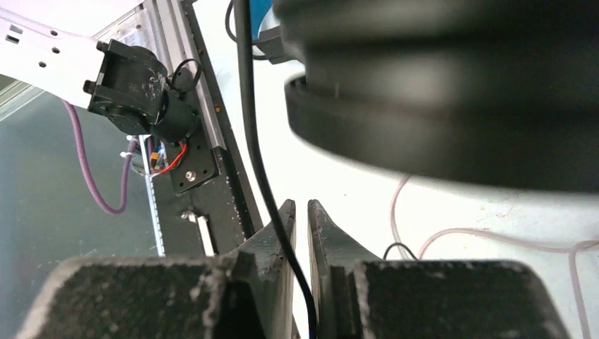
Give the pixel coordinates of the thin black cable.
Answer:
[247, 106]

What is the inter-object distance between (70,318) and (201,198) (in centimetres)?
39.8

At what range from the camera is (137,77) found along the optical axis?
330 mm

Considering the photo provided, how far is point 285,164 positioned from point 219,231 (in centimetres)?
12.2

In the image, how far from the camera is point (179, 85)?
1.539 feet

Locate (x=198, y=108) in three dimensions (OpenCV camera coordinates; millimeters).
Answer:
(-154, -91, 451)

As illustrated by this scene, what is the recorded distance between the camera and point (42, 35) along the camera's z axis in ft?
0.934

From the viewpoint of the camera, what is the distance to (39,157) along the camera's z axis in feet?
1.826

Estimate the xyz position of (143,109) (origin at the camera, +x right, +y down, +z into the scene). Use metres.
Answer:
(-0.174, -0.066, 0.330)

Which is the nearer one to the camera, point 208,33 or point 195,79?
point 195,79

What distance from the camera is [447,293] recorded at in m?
0.031

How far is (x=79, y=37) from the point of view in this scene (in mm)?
302

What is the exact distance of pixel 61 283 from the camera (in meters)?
0.032

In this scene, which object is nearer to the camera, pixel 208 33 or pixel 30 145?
pixel 208 33

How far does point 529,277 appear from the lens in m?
0.032

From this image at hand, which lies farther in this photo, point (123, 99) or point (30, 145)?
point (30, 145)

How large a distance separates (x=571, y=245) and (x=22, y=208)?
780 mm

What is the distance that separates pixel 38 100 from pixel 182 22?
0.355 meters
